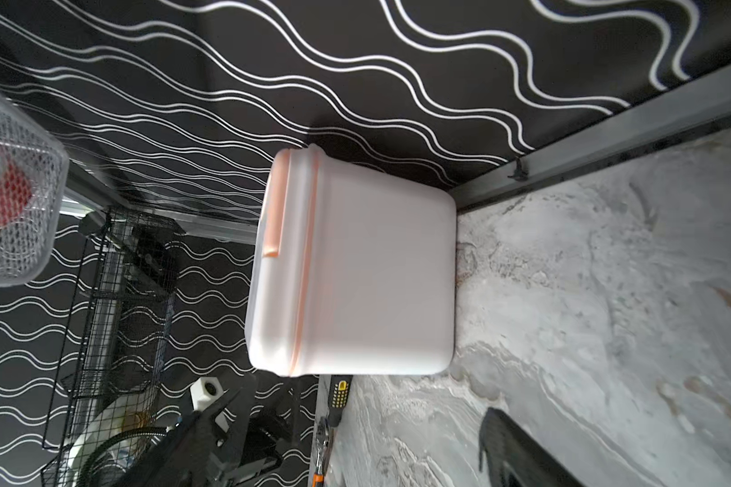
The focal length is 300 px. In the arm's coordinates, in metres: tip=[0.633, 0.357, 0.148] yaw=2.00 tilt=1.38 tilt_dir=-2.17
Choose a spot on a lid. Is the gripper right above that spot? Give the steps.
Lid: at (286, 225)
Where the gripper would land: (616, 438)
Gap right in the picture ≈ -0.062 m
Gap up in the picture ≈ 0.111 m
Picture right, in the arm's axes = (cos(yaw), sin(yaw)) = (cos(2.00), sin(2.00)) = (-0.416, 0.909)
Picture up, in the arm's axes = (-sin(yaw), cos(yaw)) = (-0.909, -0.416)
Move = gap right × picture right + gap up × picture up = -0.062 × (-0.416, 0.909) + 0.111 × (-0.909, -0.416) = (-0.075, -0.103) m
Target = tip + move = (0.633, 0.357) + (-0.075, -0.103) = (0.558, 0.254) m
Length of the move = √((-0.075)² + (-0.103)²) = 0.127 m
Lined up (within 0.02 m)? 0.127 ≥ 0.02, so no
